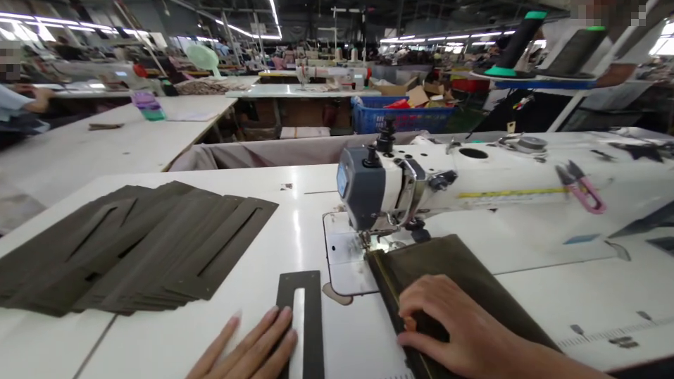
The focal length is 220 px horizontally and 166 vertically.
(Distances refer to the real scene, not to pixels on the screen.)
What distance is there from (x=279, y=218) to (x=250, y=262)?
0.107 meters

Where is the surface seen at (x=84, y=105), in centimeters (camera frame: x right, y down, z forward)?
(-174.9, -77.9, 154.9)

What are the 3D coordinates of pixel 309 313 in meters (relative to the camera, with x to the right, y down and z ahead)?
(-0.032, 0.196, 0.291)

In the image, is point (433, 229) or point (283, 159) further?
point (283, 159)

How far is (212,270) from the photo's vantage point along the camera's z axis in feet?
1.097

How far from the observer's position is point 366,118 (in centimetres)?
136.4

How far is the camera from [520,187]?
22.7 cm

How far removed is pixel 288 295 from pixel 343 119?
84.80 inches

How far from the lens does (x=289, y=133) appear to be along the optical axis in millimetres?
1544

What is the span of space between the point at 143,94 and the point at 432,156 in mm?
1373

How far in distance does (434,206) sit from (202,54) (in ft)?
9.807

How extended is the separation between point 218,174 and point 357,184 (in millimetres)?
502

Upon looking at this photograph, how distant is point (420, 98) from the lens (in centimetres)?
136.4

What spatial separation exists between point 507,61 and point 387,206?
0.479m

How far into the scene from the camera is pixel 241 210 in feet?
1.389

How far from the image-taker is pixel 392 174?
20.3cm

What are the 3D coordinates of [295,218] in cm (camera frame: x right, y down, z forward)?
(-7.5, 7.0, 42.4)

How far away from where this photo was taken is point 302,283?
32.0 centimetres

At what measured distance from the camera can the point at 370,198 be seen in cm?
22.1
